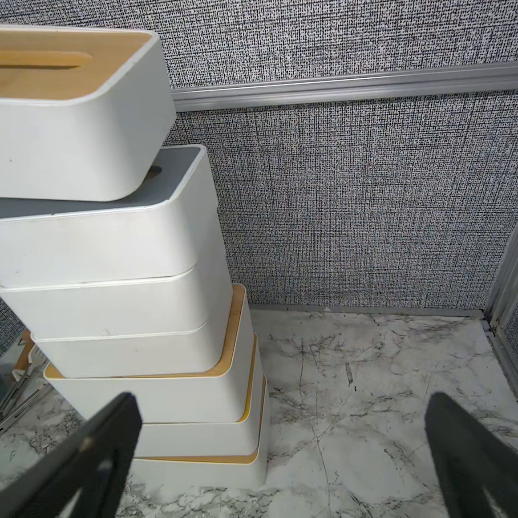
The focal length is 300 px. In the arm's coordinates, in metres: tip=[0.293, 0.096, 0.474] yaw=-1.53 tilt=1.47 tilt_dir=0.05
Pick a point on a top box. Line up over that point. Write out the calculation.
Top box: at (32, 112)
Where the gripper would land: below the image
Offset right in the image: about -0.141 m
Offset up in the image: about 0.129 m
Image right, in the arm's axes = (cos(yaw), sin(yaw)) = (cos(-1.53), sin(-1.53)) = (0.041, -0.999)
Image up, in the arm's axes = (-sin(yaw), cos(yaw)) = (0.999, 0.041)
Move = offset right * image right + offset up * image up = -0.141 * (0.041, -0.999) + 0.129 * (0.999, 0.041) = (0.123, 0.146) m
Target = tip + move = (0.293, 0.096) + (0.123, 0.146) = (0.416, 0.242) m
Length of the move = sqrt(0.123^2 + 0.146^2) = 0.191 m
Lined up before the move (within 0.02 m)? 0.191 >= 0.02, so no
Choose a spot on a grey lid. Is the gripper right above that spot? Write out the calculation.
Grey lid: at (175, 159)
Where the gripper would land: below the image
Offset right in the image: about -0.102 m
Offset up in the image: about 0.216 m
Image right, in the arm's axes = (cos(yaw), sin(yaw)) = (cos(-1.53), sin(-1.53)) = (0.041, -0.999)
Image up, in the arm's axes = (-sin(yaw), cos(yaw)) = (0.999, 0.041)
Move = offset right * image right + offset up * image up = -0.102 * (0.041, -0.999) + 0.216 * (0.999, 0.041) = (0.212, 0.111) m
Target = tip + move = (0.293, 0.096) + (0.212, 0.111) = (0.505, 0.207) m
Length of the move = sqrt(0.212^2 + 0.111^2) = 0.239 m
Lined up (within 0.02 m)? 0.239 >= 0.02, so no
